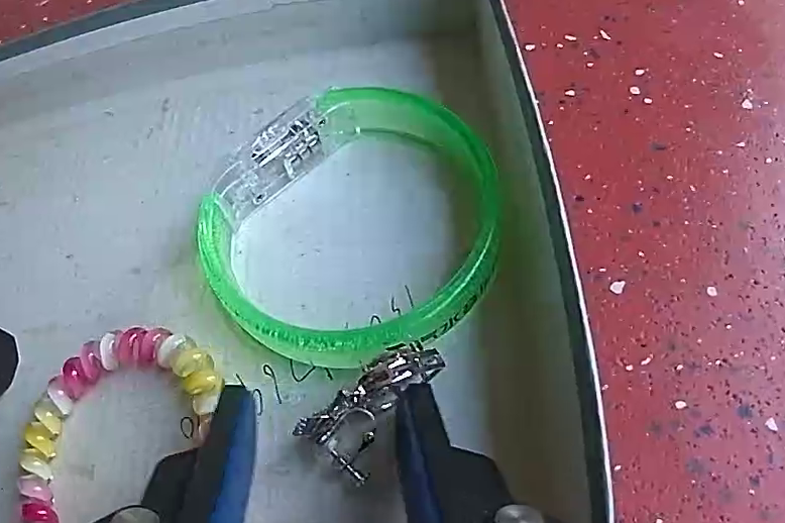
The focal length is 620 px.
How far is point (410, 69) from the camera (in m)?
0.180
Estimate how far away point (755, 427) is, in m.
0.112
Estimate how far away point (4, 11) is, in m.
0.280
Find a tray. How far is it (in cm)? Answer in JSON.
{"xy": [54, 164], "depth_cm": 19.9}
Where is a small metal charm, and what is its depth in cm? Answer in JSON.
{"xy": [346, 427], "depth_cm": 12.6}
